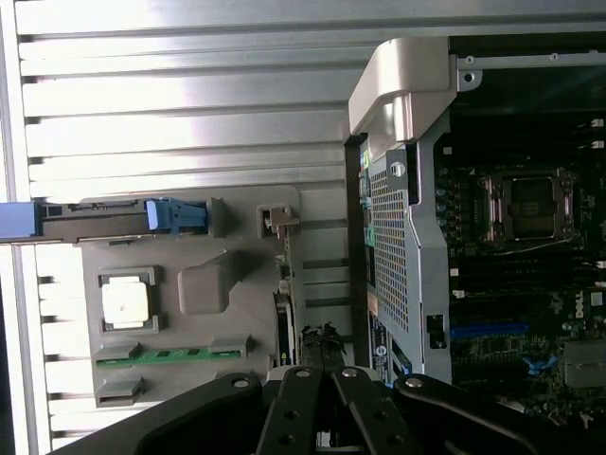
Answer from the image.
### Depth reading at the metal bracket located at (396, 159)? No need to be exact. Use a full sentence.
The depth at the metal bracket located at (396, 159) is 223 millimeters.

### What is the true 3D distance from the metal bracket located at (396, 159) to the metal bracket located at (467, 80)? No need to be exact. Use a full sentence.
distance from the metal bracket located at (396, 159) to the metal bracket located at (467, 80) is roughly 59 millimeters

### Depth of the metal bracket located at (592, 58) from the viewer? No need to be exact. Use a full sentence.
Measured from the camera, the metal bracket located at (592, 58) is 213 millimeters away.

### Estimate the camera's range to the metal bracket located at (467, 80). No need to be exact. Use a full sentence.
Measured from the camera, the metal bracket located at (467, 80) is 212 millimeters away.

